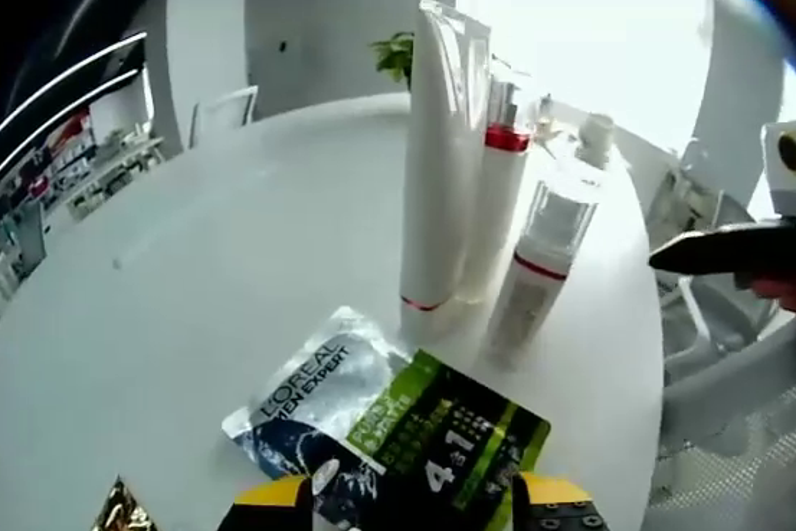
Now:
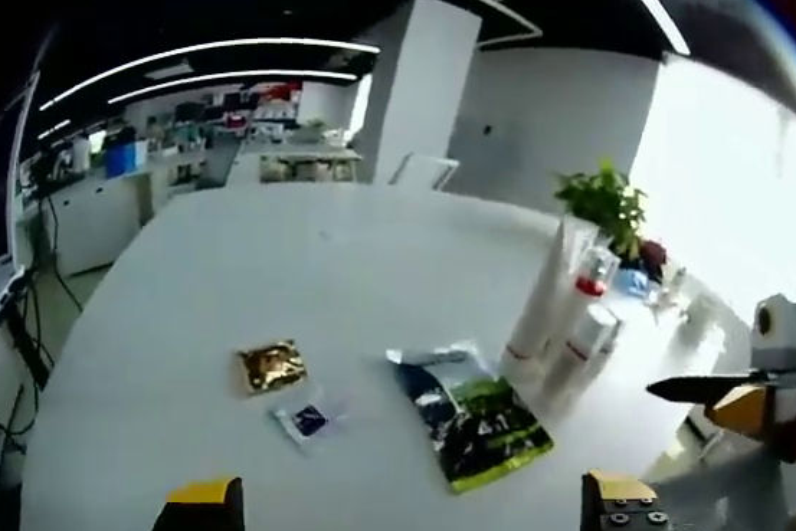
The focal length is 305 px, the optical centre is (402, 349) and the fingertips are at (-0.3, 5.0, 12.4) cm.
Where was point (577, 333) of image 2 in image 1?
[528, 230]
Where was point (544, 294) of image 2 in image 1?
[437, 185]
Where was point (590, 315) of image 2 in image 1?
[550, 193]
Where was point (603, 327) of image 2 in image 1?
[579, 208]
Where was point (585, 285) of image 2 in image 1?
[498, 138]
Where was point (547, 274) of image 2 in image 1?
[429, 150]
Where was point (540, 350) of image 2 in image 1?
[460, 279]
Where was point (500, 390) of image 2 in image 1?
[426, 380]
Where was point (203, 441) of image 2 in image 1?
out of view
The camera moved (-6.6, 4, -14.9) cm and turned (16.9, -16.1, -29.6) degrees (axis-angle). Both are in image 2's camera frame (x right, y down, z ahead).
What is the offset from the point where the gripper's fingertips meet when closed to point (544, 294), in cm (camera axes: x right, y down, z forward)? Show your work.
Same point in image 1: (437, 185)
Lens distortion: significant, but it mostly cancels in the depth
With the camera's turn undone = (437, 185) rotated by (-16.9, 16.1, 29.6) degrees = (575, 333)
Disparity in y = 333 - 294 = 39 px
Pixels from centre = 333 - 349 = -16 px
Depth = (focal length × move down - pixels from centre × move ahead) / disparity = (305 × 4 - (-16) × (-14.9)) / 39 = (1220 - 238.4) / 39 = 981.6 / 39 = 25.2 cm
Right of the camera ≈ 12.9 cm
Down from the camera ≈ -5.0 cm
From the fingertips = (right, down, depth) - fingertips = (12.9, -5.0, 25.2) - (-0.3, 5.0, 12.4) = (13.2, -10.0, 12.8) cm
Is that point where the fingertips would close? no
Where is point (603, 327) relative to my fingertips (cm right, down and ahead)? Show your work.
Same point in image 1: (579, 208)
Lens distortion: significant, but it mostly cancels in the depth
With the camera's turn undone = (579, 208) rotated by (-16.9, 16.1, 29.6) degrees = (741, 429)
Disparity in x = 741 - 603 = 138 px
Pixels from centre = 741 - 402 = 339 px
Depth = (focal length × move right - pixels from centre × move ahead) / disparity = (305 × (-6.6) - 339 × (-14.9)) / 138 = (-2013 - (-5051.1)) / 138 = 3038.1 / 138 = 22.0 cm
Right of the camera ≈ 17.3 cm
Down from the camera ≈ -1.9 cm
From the fingertips = (right, down, depth) - fingertips = (17.3, -1.9, 22.0) - (-0.3, 5.0, 12.4) = (17.6, -6.9, 9.6) cm
Is that point where the fingertips would close? no
